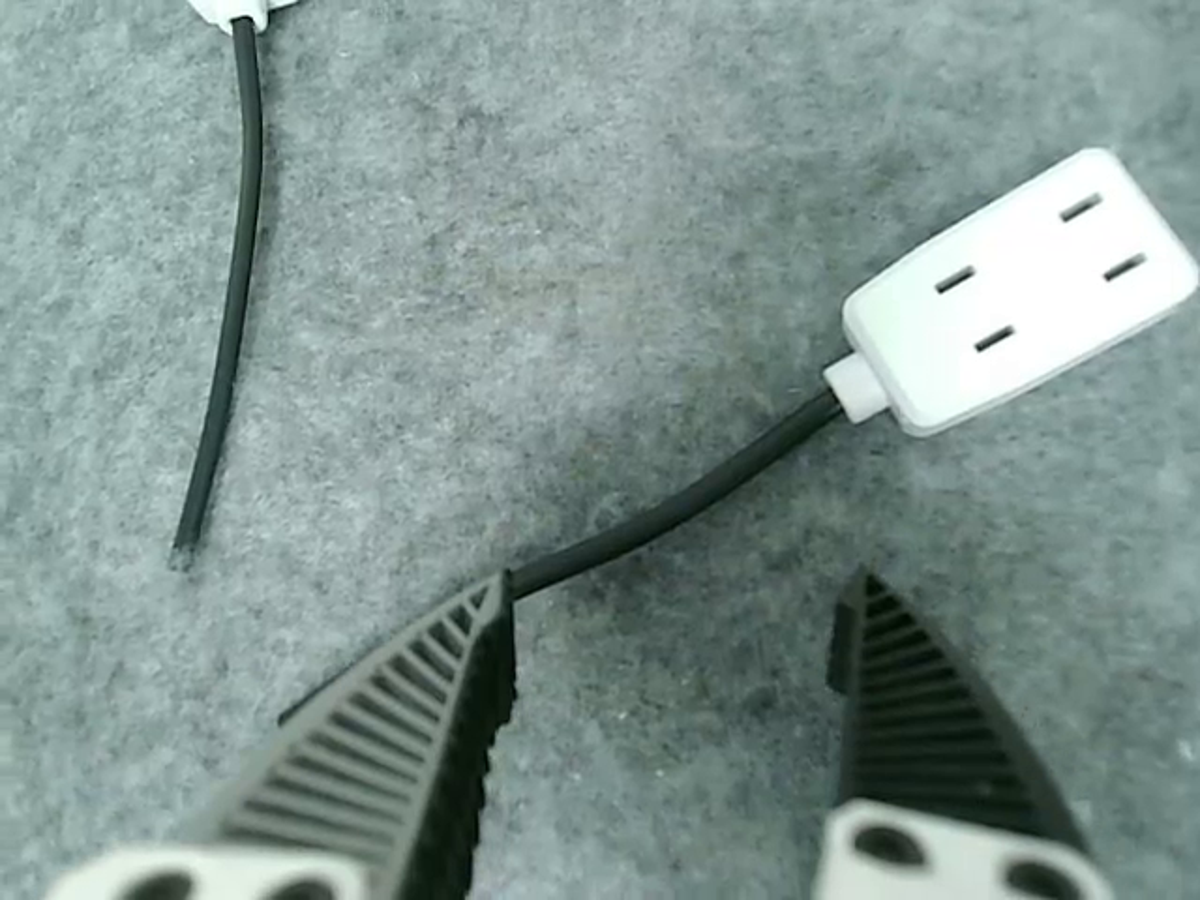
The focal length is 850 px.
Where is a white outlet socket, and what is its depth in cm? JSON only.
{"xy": [1020, 280], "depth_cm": 13.4}
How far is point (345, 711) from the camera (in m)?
0.094
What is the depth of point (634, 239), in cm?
15.7
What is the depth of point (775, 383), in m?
0.154
